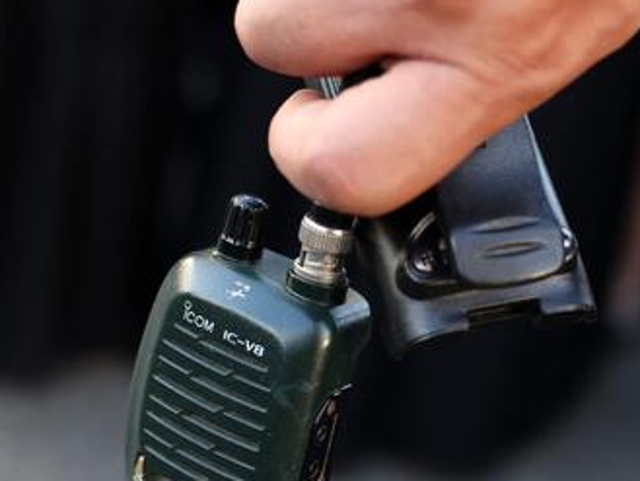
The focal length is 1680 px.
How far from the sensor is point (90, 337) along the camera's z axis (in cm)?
274

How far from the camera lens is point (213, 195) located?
2.48 metres

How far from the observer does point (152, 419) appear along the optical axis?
1.09 metres

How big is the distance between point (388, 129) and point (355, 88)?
3 centimetres

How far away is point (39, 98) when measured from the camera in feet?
8.19

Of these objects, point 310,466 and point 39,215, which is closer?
point 310,466

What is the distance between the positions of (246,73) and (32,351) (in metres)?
0.60

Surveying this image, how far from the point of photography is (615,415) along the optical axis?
3081 mm

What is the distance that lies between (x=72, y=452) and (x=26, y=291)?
26 cm

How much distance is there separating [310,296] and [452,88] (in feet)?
0.74

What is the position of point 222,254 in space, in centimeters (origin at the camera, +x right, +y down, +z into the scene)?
(-6, 1, 108)

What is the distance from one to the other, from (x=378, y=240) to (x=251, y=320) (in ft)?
0.33

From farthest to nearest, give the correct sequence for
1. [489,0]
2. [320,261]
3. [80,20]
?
[80,20] → [320,261] → [489,0]

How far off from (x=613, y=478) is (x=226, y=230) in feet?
6.32

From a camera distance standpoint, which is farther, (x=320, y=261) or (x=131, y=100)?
(x=131, y=100)

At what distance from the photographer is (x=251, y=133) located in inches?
93.5

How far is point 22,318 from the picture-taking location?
263cm

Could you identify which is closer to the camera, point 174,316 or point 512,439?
point 174,316

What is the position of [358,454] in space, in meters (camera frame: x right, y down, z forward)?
(0.06, 0.34, 2.66)

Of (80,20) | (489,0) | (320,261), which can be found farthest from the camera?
(80,20)

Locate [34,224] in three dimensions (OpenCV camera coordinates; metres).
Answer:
(-0.44, -0.02, 2.55)

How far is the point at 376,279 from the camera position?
3.28 ft

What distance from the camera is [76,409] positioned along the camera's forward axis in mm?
2697
